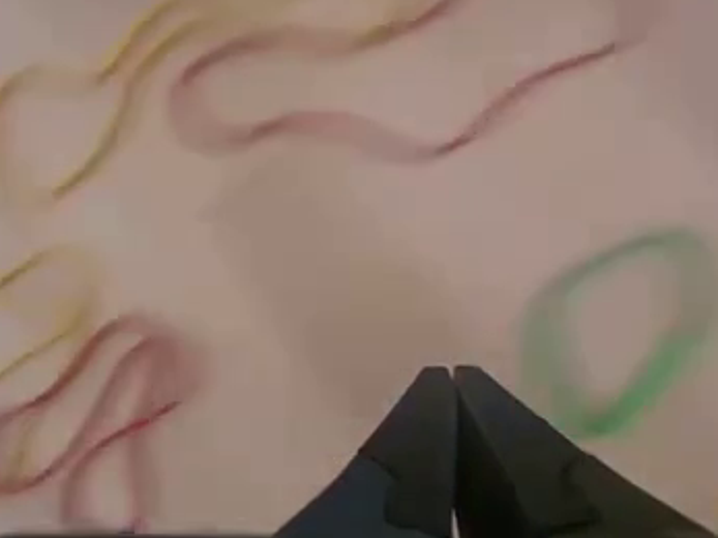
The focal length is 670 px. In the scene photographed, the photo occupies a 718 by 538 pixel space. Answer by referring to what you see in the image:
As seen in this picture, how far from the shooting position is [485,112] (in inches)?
8.21

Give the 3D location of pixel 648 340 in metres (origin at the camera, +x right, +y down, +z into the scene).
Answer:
(0.088, 0.022, 0.200)

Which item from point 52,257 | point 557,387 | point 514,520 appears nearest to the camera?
point 514,520

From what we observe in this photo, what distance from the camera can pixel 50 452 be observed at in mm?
222

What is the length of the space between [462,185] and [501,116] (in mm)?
24

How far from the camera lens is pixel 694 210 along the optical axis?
0.657 feet

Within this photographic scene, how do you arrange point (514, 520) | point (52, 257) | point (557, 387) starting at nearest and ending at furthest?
point (514, 520) → point (557, 387) → point (52, 257)

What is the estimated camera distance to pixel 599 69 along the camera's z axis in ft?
0.67

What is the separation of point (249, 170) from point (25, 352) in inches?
3.77

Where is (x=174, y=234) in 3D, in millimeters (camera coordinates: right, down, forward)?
(-59, -11, 219)

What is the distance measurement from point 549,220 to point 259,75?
102mm

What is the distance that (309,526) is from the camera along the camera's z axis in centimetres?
5.8

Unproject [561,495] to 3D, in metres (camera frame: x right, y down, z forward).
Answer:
(0.020, 0.022, 0.063)

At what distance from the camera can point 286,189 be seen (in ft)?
0.70

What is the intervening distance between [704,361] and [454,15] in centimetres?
13.1

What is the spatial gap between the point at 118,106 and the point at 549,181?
0.14 meters

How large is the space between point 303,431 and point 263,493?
0.02m

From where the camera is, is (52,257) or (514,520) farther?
(52,257)

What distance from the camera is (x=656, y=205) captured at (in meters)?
0.20

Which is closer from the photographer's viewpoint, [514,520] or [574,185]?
[514,520]

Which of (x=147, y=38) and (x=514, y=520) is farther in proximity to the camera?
(x=147, y=38)

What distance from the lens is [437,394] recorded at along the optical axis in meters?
0.09

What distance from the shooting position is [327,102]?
0.703 ft
